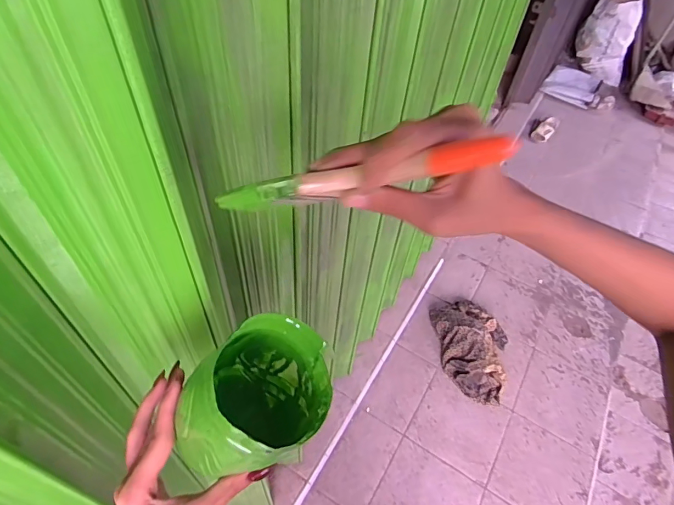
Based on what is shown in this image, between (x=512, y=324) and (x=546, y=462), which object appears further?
(x=512, y=324)

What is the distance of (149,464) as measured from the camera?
0.986 feet

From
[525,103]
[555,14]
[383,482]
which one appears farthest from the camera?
[525,103]

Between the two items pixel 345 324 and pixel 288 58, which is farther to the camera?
pixel 345 324

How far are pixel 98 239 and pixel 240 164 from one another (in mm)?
165

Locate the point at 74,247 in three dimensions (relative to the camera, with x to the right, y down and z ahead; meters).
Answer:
(-0.190, -0.003, 0.310)

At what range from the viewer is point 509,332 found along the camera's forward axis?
1647 millimetres

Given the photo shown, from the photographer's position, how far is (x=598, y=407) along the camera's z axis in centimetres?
151.5

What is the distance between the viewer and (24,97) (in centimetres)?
22.7

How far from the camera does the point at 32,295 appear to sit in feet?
1.016

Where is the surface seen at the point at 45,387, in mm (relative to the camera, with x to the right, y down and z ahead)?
(-219, 101, 321)

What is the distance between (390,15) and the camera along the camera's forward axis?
0.587 meters

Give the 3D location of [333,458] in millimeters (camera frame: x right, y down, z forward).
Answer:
(-10, 652, 1355)

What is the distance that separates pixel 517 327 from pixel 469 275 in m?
0.279

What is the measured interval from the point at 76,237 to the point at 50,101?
4.13 inches

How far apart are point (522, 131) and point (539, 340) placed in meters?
1.269

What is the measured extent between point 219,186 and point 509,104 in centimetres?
242.8

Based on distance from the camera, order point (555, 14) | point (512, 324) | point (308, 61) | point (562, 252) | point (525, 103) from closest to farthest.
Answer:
point (562, 252), point (308, 61), point (512, 324), point (555, 14), point (525, 103)

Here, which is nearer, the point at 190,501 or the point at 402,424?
the point at 190,501

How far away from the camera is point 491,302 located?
1.770m

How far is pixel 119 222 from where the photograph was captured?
1.013 feet

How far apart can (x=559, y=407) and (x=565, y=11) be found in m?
1.902

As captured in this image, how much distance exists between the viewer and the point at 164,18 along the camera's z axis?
321 millimetres
